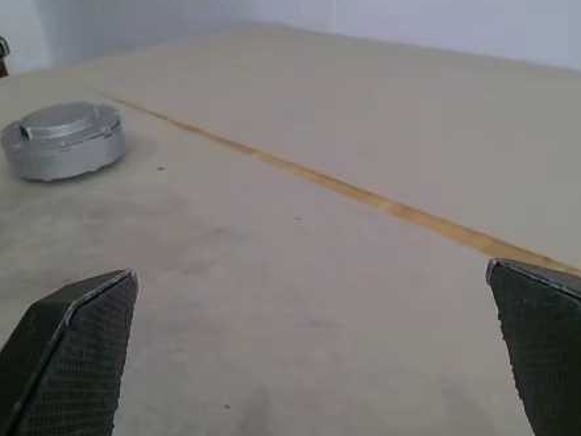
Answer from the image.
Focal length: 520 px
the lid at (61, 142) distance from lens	34.4 centimeters
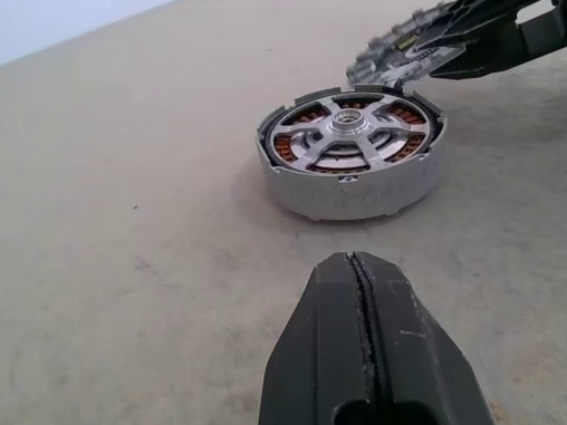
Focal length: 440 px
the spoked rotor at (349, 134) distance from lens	20.9 centimeters
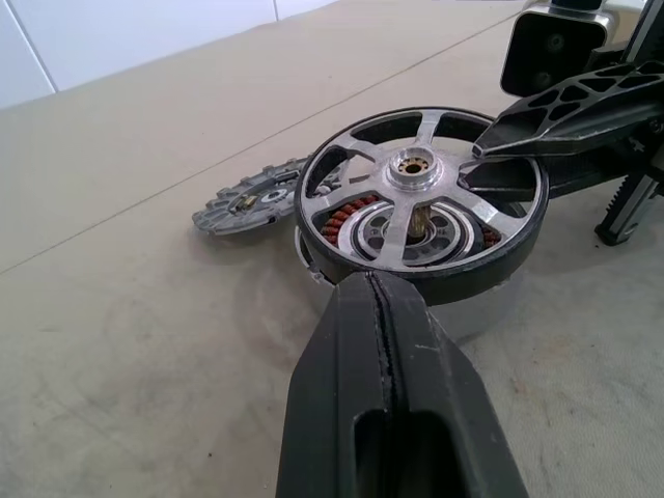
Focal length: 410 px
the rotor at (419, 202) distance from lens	13.5 centimeters
